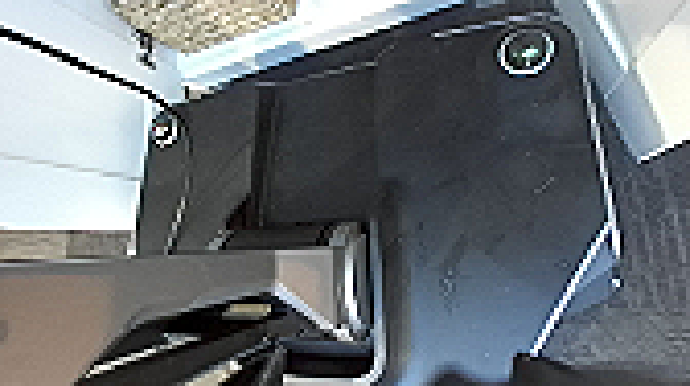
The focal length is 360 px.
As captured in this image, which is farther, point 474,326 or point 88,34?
point 88,34

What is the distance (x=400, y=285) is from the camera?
40.4 centimetres

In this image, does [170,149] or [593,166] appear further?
[170,149]

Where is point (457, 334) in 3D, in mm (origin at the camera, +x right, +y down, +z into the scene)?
(128, 145, 375)

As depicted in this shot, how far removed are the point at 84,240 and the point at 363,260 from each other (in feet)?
3.425

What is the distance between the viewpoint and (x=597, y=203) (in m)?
0.351

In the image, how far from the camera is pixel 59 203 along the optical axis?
60.9 centimetres

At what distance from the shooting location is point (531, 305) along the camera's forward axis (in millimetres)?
355

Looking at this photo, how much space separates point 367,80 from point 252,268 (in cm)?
37.9

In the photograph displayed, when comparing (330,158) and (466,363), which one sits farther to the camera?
(330,158)

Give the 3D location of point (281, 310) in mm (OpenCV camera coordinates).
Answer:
(-45, 95, 298)

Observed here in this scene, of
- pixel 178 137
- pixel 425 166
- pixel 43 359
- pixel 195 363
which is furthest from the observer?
pixel 178 137

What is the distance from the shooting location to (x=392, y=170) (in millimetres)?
441

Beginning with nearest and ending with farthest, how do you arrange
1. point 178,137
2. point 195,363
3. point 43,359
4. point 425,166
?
point 43,359 → point 195,363 → point 425,166 → point 178,137

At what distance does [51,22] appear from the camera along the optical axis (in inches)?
24.97

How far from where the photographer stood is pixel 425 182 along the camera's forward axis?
0.422 meters

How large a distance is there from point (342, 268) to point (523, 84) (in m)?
0.289

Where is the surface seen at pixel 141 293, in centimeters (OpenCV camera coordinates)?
(-9.0, 4.5, 16.7)

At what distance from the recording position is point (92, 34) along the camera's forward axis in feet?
2.286

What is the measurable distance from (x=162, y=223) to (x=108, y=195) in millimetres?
196

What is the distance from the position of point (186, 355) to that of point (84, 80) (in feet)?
2.204

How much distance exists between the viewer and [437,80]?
0.445 metres

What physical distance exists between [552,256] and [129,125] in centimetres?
77.7
